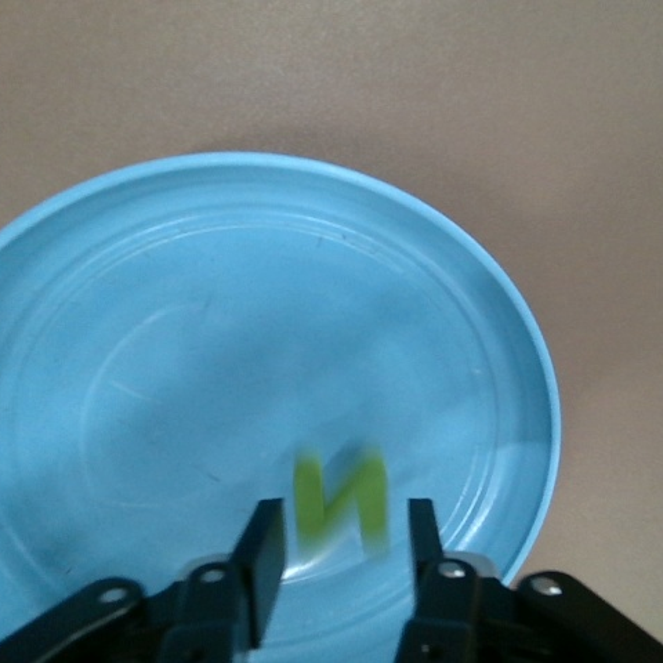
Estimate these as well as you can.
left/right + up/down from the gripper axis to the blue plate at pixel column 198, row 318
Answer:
Left: 4.5cm; up: 6.4cm
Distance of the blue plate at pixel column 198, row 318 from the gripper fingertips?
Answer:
About 7.9cm
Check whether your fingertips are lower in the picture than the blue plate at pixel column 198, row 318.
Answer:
Yes
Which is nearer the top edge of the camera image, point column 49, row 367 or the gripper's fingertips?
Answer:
Point column 49, row 367
